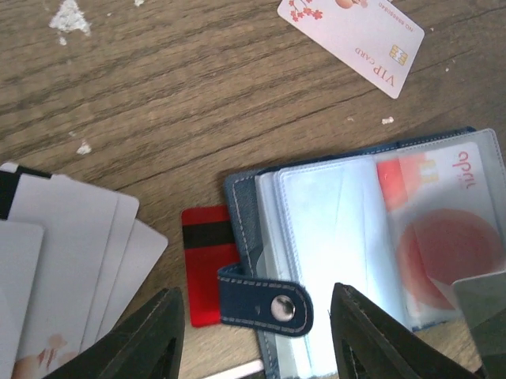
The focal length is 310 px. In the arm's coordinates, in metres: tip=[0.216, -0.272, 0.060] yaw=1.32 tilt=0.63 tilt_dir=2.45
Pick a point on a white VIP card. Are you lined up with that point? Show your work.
White VIP card: pixel (352, 35)
Where the gripper would land if lowered vertically: (234, 287)
Offset right in the picture ≈ 0.072 m
Offset up in the picture ≈ 0.134 m
Picture right, in the arm's axes = (cos(yaw), sin(yaw)) = (cos(1.32), sin(1.32)) = (0.248, 0.969)
Picture up, in the arm's axes = (-sin(yaw), cos(yaw)) = (-0.969, 0.248)
Move = offset right × picture right + offset up × picture up = 0.072 × (0.248, 0.969) + 0.134 × (-0.969, 0.248) = (-0.112, 0.103) m
Goal = tip + move = (0.216, -0.272) + (-0.112, 0.103) = (0.104, -0.169) m
Distance to move = √((-0.112)² + 0.103²) = 0.152 m
Lined up (within 0.02 m)? 0.152 ≥ 0.02, so no
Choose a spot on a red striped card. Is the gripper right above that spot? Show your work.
Red striped card: pixel (204, 260)
Where the gripper would land if lowered vertically: (234, 287)
Offset right in the picture ≈ -0.011 m
Offset up in the picture ≈ 0.010 m
Picture right, in the arm's axes = (cos(yaw), sin(yaw)) = (cos(1.32), sin(1.32)) = (0.248, 0.969)
Picture up, in the arm's axes = (-sin(yaw), cos(yaw)) = (-0.969, 0.248)
Move = offset right × picture right + offset up × picture up = -0.011 × (0.248, 0.969) + 0.010 × (-0.969, 0.248) = (-0.012, -0.008) m
Goal = tip + move = (0.216, -0.272) + (-0.012, -0.008) = (0.204, -0.280) m
Distance to move = √((-0.012)² + (-0.008)²) = 0.014 m
Lined up (within 0.02 m)? 0.014 < 0.02, so yes
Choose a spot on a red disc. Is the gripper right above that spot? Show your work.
Red disc: pixel (443, 237)
Where the gripper would land if lowered vertically: (234, 287)
Offset right in the picture ≈ 0.112 m
Offset up in the picture ≈ 0.018 m
Picture right, in the arm's axes = (cos(yaw), sin(yaw)) = (cos(1.32), sin(1.32)) = (0.248, 0.969)
Picture up, in the arm's axes = (-sin(yaw), cos(yaw)) = (-0.969, 0.248)
Move = offset right × picture right + offset up × picture up = 0.112 × (0.248, 0.969) + 0.018 × (-0.969, 0.248) = (0.010, 0.113) m
Goal = tip + move = (0.216, -0.272) + (0.010, 0.113) = (0.226, -0.159) m
Distance to move = √(0.010² + 0.113²) = 0.113 m
Lined up (within 0.02 m)? 0.113 ≥ 0.02, so no
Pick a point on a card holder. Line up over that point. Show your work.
Card holder: pixel (332, 237)
Where the gripper would land if lowered vertically: (234, 287)
Offset right in the picture ≈ 0.048 m
Offset up in the picture ≈ 0.019 m
Picture right, in the arm's axes = (cos(yaw), sin(yaw)) = (cos(1.32), sin(1.32)) = (0.248, 0.969)
Picture up, in the arm's axes = (-sin(yaw), cos(yaw)) = (-0.969, 0.248)
Move = offset right × picture right + offset up × picture up = 0.048 × (0.248, 0.969) + 0.019 × (-0.969, 0.248) = (-0.007, 0.051) m
Goal = tip + move = (0.216, -0.272) + (-0.007, 0.051) = (0.209, -0.221) m
Distance to move = √((-0.007)² + 0.051²) = 0.051 m
Already lined up (within 0.02 m)? 0.051 ≥ 0.02, so no
